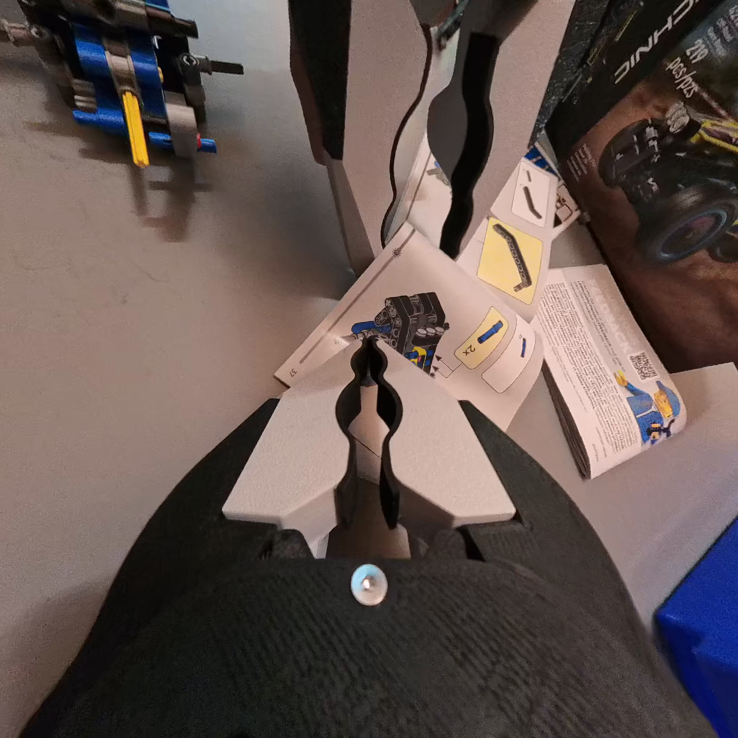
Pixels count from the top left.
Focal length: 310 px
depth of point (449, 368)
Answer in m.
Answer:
0.160 metres
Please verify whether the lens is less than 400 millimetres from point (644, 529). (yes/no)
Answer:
yes
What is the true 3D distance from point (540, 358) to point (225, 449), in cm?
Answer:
16.5 centimetres
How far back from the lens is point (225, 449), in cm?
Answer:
7.8 centimetres
